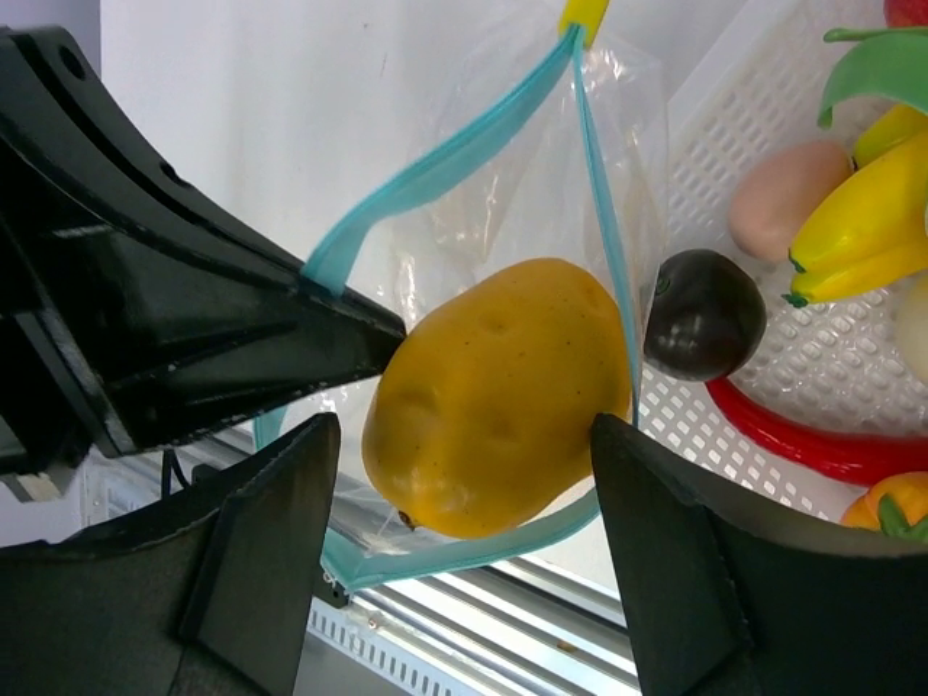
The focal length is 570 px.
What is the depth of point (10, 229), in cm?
11.7
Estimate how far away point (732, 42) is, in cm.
20.5
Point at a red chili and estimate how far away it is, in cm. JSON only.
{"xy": [851, 457], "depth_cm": 27.1}
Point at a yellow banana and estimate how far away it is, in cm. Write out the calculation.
Pixel: (864, 218)
Edges: (848, 180), (890, 246)
Size in pixels = sqrt((890 - 848)^2 + (246 - 180)^2) = 78 px
Actual size: about 3.0 cm
Depth = focal length * actual size / size in pixels = 570 * 3.0 / 78 = 21.9 cm
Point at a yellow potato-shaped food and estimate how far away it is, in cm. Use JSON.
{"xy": [495, 390], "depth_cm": 13.9}
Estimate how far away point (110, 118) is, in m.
0.139
